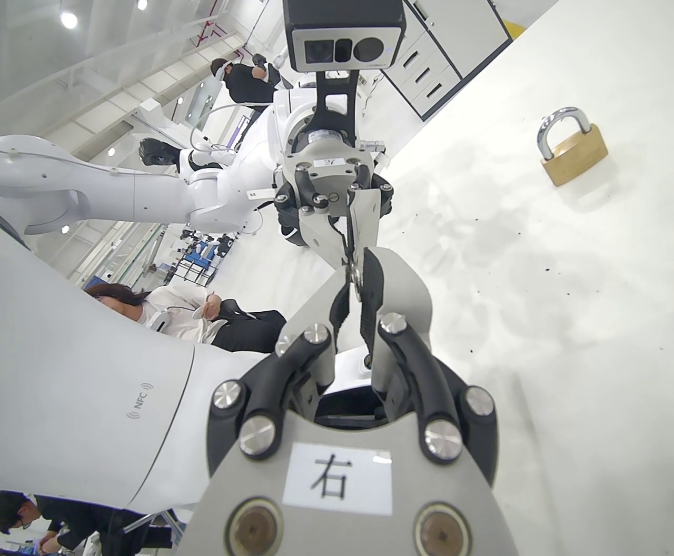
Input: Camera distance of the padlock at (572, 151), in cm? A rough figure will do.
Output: Roughly 20 cm from the viewpoint.
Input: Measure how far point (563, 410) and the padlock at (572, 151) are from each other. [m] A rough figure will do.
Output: About 0.19 m, straight-line.
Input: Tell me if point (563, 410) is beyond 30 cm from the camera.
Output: No.
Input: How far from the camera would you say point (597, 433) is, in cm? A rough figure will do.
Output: About 13 cm from the camera.
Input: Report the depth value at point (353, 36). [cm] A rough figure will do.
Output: Somewhere near 13 cm.
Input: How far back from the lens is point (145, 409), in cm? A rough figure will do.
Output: About 26 cm.
